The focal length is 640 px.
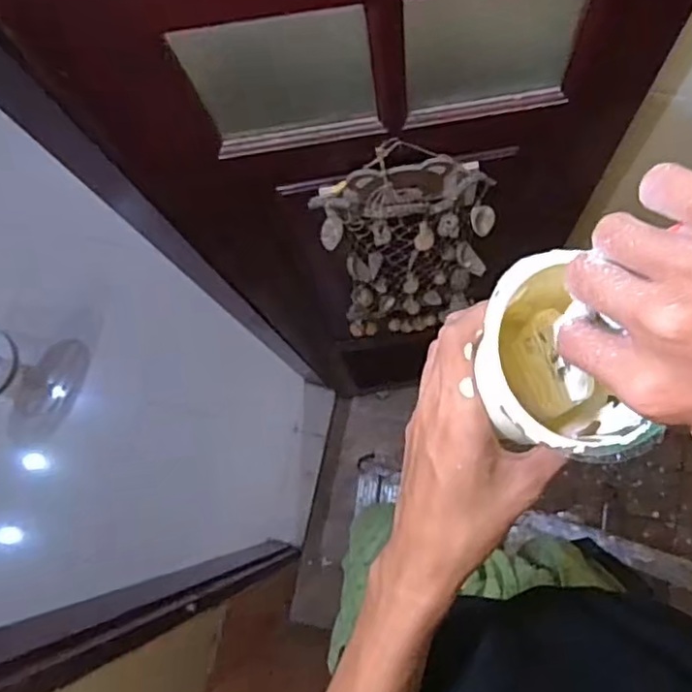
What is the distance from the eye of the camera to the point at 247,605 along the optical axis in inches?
62.83

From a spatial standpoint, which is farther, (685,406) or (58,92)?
(58,92)

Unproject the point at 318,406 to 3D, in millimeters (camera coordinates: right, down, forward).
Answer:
(-88, 218, 2325)

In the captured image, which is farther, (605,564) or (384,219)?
(384,219)

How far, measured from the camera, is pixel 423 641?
33.0 centimetres

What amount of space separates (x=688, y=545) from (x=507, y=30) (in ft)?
6.766

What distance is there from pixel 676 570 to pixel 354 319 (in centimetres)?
81.9

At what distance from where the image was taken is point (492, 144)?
2.641 feet

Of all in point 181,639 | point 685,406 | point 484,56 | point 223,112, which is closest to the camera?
point 685,406

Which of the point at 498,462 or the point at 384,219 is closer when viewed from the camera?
the point at 498,462

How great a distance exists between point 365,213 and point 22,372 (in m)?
2.167

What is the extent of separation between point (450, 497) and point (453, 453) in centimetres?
2.3

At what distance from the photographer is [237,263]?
4.068ft

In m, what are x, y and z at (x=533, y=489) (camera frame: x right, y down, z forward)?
(0.099, 0.076, 0.324)

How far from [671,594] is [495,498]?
1.895 ft

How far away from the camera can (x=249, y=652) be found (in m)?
1.513

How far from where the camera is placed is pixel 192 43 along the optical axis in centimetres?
68.3

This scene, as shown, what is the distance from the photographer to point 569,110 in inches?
30.53

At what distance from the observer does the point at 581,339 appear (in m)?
0.224

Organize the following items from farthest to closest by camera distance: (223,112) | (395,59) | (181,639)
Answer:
(181,639) > (223,112) > (395,59)

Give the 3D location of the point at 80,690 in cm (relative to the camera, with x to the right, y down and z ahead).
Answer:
(-42.4, 56.4, 111.7)

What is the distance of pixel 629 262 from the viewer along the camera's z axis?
0.205 m

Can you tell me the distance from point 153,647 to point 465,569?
3.750 ft
